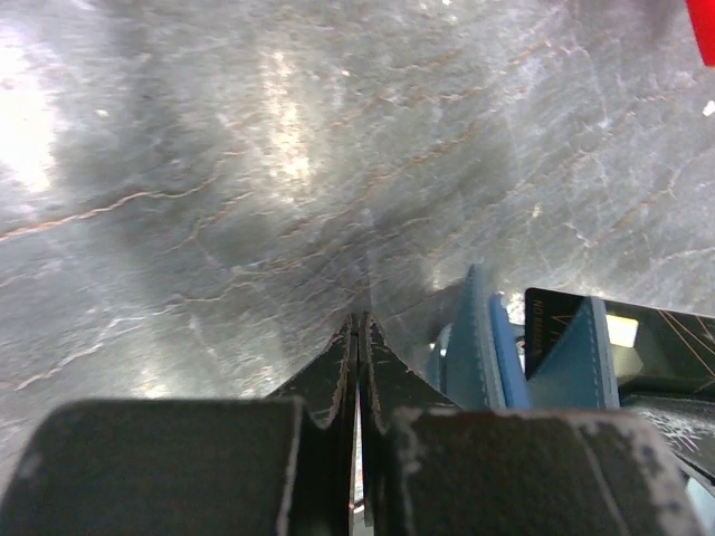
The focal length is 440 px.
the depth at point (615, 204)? 18.9 cm
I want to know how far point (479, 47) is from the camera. 12.7 cm
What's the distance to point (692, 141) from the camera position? 19.4 cm
